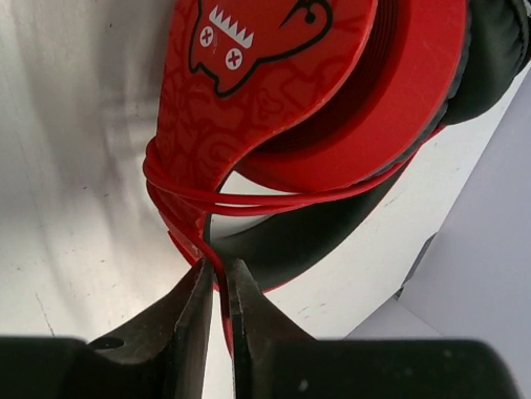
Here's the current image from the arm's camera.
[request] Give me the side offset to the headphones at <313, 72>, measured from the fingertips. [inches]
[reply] right by 0.9 in
